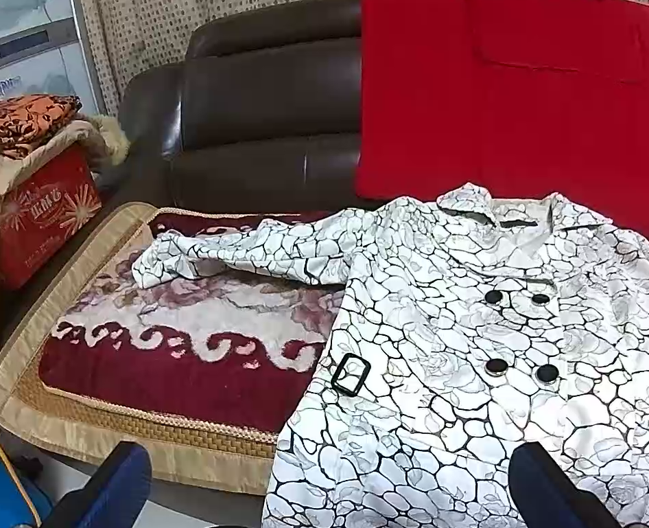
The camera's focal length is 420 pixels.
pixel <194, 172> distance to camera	0.95 m
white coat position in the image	<501, 373>
